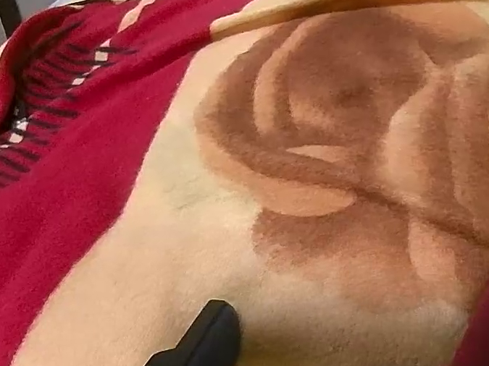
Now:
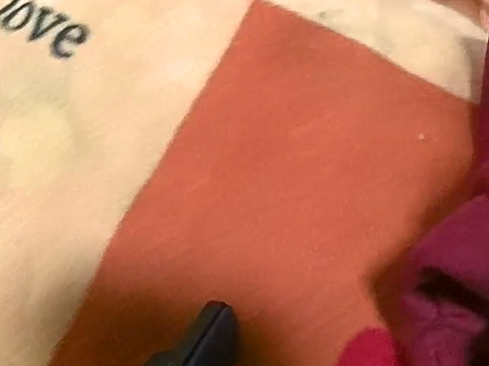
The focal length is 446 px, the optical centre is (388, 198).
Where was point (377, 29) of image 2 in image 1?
out of view
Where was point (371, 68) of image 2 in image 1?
out of view
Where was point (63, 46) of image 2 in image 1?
out of view
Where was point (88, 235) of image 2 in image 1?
out of view
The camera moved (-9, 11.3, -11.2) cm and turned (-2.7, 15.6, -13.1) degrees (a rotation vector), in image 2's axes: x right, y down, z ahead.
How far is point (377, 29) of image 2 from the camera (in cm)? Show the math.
Match in image 1: out of view, so can't triangulate
Depth ≈ 17.7 cm
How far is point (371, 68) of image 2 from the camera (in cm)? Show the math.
Match in image 1: out of view, so can't triangulate
Depth ≈ 17.0 cm
